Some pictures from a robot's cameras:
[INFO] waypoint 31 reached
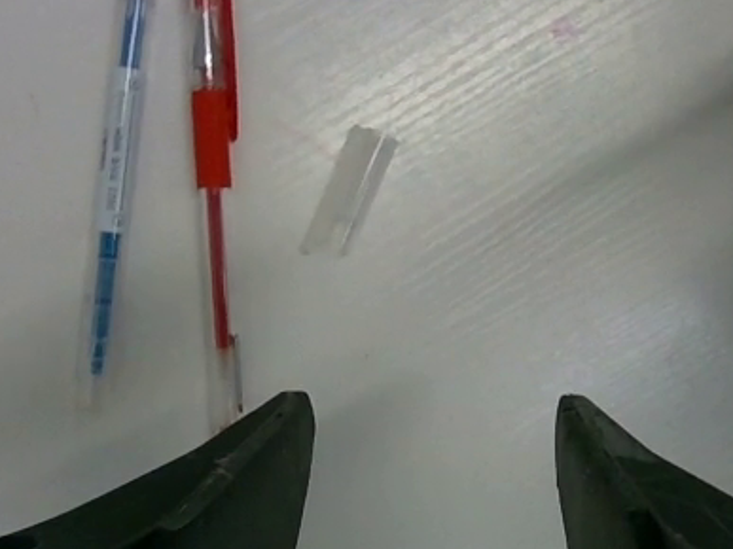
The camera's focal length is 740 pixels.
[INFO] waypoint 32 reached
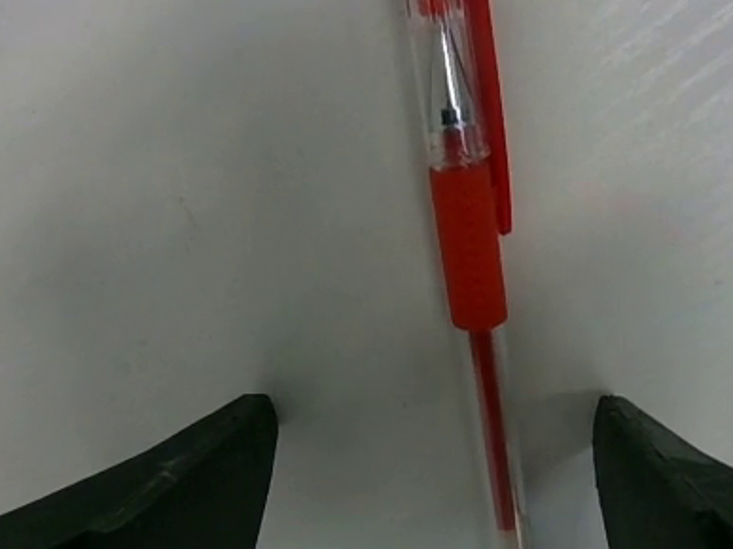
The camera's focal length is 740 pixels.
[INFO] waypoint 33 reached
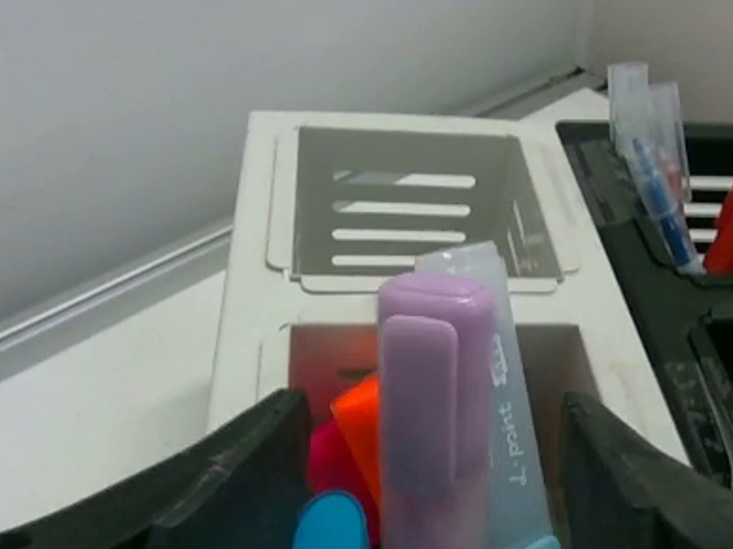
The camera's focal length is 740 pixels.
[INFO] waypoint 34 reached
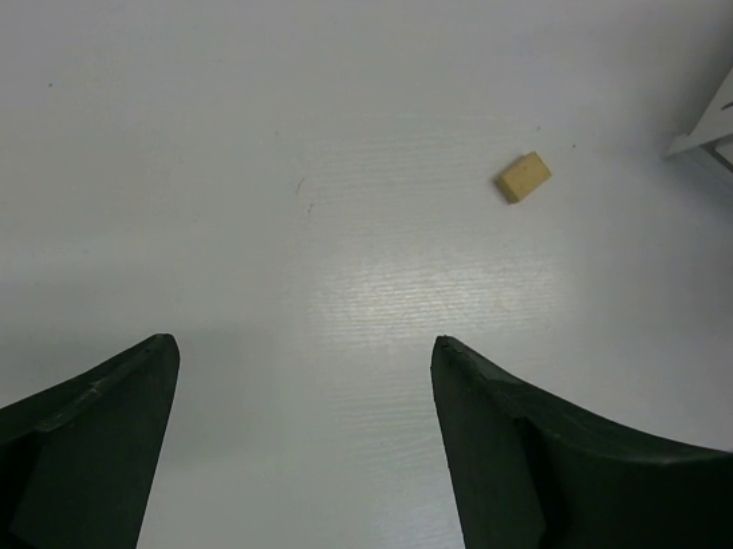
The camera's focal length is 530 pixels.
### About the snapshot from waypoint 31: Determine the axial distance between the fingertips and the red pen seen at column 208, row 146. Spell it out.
Ten centimetres.

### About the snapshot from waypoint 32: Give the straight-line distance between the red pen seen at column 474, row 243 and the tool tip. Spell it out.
Four centimetres.

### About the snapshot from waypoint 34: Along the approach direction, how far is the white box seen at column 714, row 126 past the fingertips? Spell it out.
Twenty-three centimetres.

